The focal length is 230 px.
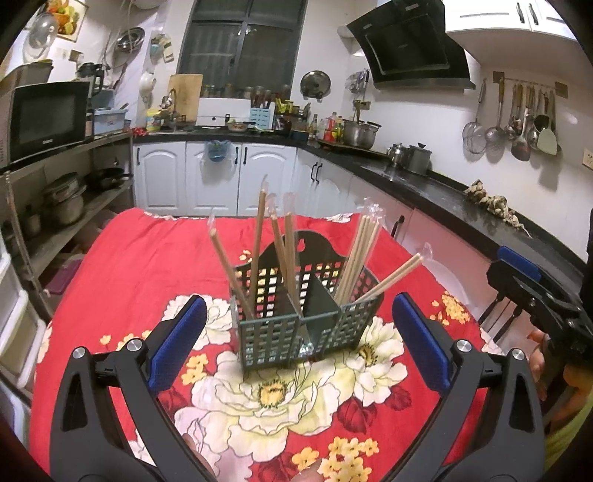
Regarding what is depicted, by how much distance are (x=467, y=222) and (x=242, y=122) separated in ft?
6.032

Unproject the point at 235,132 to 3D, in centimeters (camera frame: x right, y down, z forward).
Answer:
(-48.2, -82.2, 164.4)

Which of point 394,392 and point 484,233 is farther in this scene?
point 484,233

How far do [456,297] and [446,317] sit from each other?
12.4 centimetres

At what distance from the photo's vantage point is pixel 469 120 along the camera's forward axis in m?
0.797

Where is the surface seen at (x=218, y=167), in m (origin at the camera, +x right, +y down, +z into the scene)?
(-0.561, -0.497, 1.544)

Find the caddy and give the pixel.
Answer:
(305, 312)

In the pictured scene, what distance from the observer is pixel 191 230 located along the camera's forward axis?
52.7 centimetres

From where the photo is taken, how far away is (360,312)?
0.872 feet

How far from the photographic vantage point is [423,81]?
954mm

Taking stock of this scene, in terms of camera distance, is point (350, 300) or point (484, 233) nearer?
point (350, 300)

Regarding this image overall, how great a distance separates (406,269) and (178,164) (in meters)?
1.643

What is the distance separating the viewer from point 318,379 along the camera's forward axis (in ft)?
0.820

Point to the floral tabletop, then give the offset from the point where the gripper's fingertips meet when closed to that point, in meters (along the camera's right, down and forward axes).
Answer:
(123, 259), offset (-0.357, 0.014, 0.241)

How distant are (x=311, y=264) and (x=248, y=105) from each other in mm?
2049

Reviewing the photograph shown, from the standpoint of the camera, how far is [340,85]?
1914mm

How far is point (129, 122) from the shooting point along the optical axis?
3.956 feet

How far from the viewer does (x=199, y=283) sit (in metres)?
0.370

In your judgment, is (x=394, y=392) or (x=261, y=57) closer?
(x=394, y=392)
